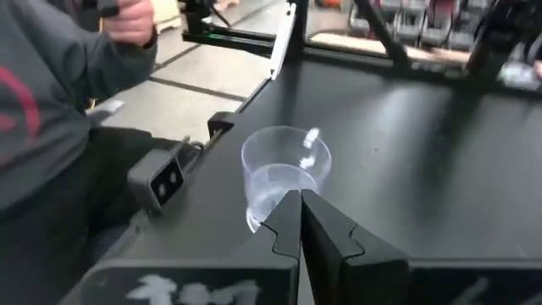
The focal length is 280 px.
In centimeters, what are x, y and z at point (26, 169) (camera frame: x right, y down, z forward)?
(-37.0, 2.3, 41.3)

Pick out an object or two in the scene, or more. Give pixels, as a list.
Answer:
- glass cup [284,174]

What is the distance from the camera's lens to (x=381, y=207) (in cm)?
28.6

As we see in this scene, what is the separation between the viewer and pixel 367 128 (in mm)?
386

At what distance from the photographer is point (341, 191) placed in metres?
0.302

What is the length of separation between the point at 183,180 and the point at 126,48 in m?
0.331

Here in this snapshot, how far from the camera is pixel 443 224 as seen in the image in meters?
0.272

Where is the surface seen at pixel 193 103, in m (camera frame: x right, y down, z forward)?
(-0.516, -0.332, 1.811)

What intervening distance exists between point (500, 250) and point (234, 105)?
1659 millimetres

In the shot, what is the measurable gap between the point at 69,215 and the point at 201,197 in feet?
1.112

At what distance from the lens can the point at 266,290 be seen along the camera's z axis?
37 millimetres

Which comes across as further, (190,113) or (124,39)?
(190,113)

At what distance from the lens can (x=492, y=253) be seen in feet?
0.817

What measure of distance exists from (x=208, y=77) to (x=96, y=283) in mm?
2205

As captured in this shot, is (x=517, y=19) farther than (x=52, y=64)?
No

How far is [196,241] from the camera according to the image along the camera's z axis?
252 mm

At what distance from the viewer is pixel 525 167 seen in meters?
0.333

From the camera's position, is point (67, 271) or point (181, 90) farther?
point (181, 90)
